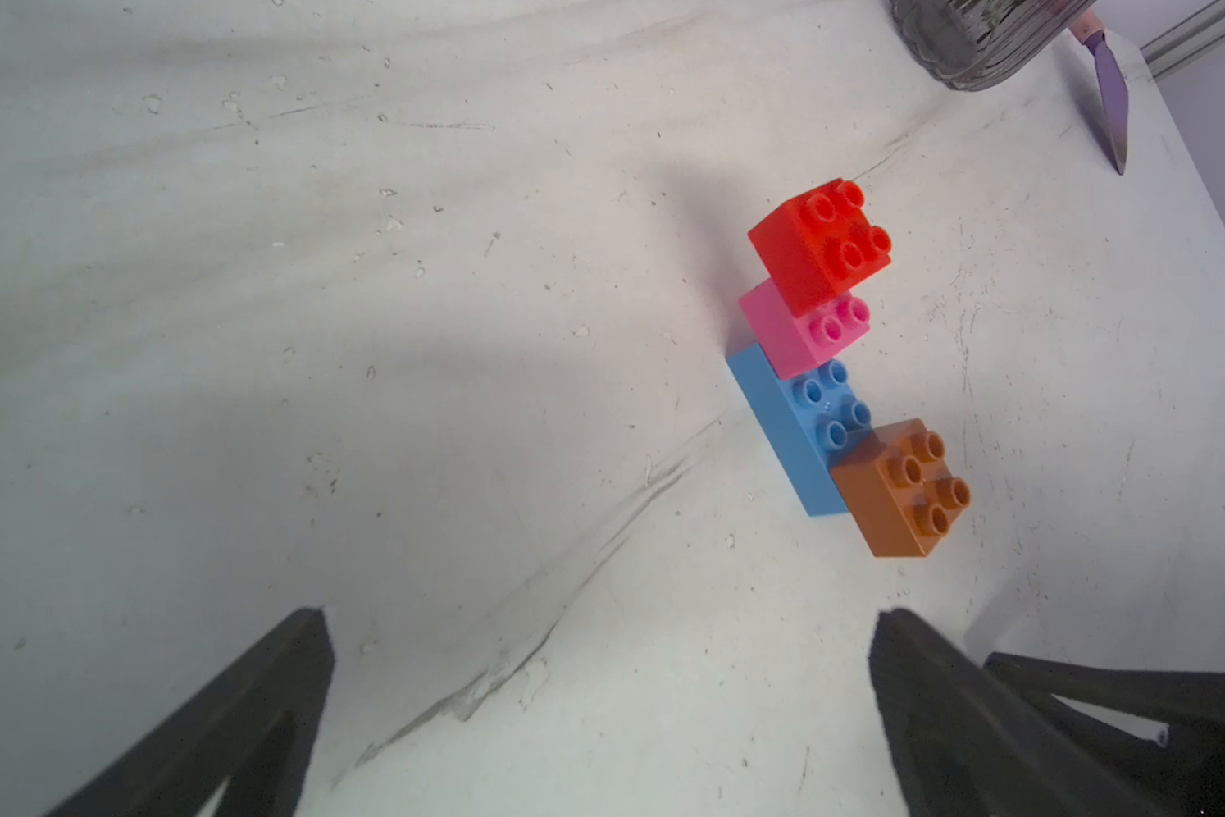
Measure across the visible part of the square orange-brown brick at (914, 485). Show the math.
Actual size ≈ 3.7 cm
Edge pixels: (855, 518), (948, 467)
Apparent size = √((948 − 855)² + (518 − 467)²) = 106 px
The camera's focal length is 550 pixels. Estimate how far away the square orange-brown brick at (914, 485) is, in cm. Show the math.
Distance from the camera = focal length × actual size ÷ apparent size = 550 × 3.7 ÷ 106 = 19.2 cm
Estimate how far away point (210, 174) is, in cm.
15.6
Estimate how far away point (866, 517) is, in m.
0.186
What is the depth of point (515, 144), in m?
0.204
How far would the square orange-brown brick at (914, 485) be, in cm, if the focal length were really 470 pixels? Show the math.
Distance from the camera = focal length × actual size ÷ apparent size = 470 × 3.7 ÷ 106 = 16.4 cm
